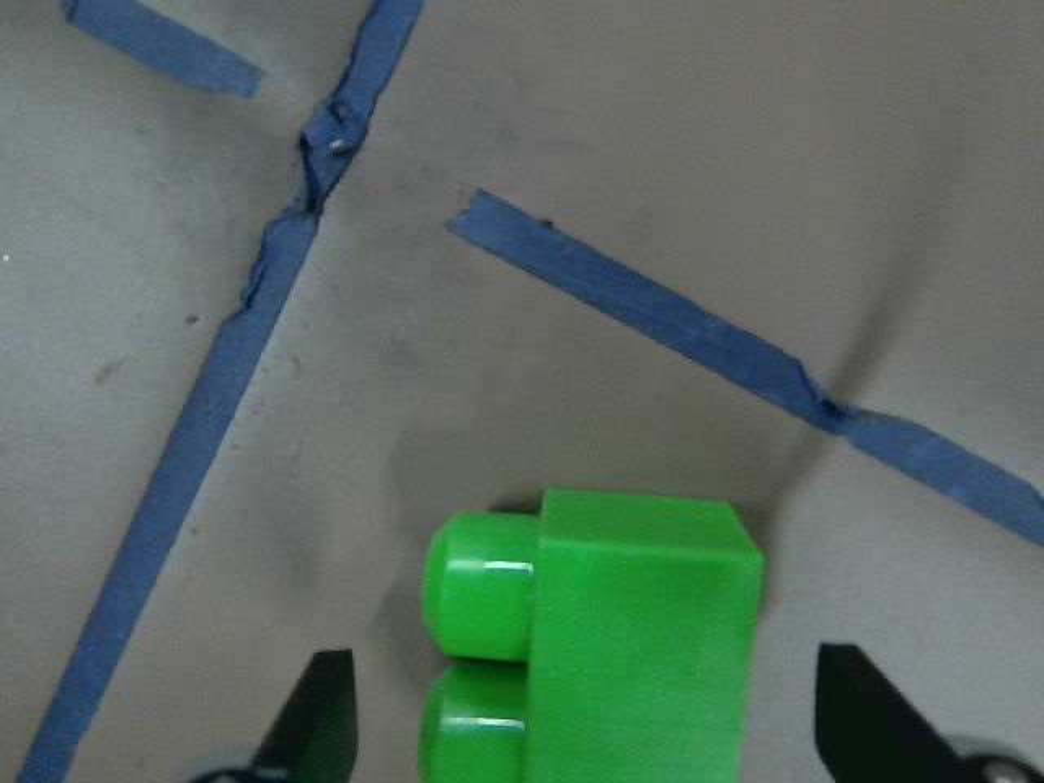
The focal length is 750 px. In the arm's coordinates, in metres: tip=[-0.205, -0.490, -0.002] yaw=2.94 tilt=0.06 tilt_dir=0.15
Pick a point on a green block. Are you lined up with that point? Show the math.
Green block: at (622, 596)
Where the gripper would land: (583, 669)
Error right in the picture ≈ 0.006 m
Error up in the picture ≈ 0.030 m
Picture right, in the arm's axes = (cos(yaw), sin(yaw)) = (cos(2.94), sin(2.94)) = (-0.980, 0.200)
Picture up, in the arm's axes = (-sin(yaw), cos(yaw)) = (-0.200, -0.980)
Move = error right · picture right + error up · picture up = 0.006 · (-0.980, 0.200) + 0.030 · (-0.200, -0.980) = (-0.012, -0.028) m
New position = tip + move = (-0.205, -0.490) + (-0.012, -0.028) = (-0.217, -0.518) m
Distance to move = √((-0.012)² + (-0.028)²) = 0.030 m
Lined up (within 0.02 m)? 0.030 ≥ 0.02, so no
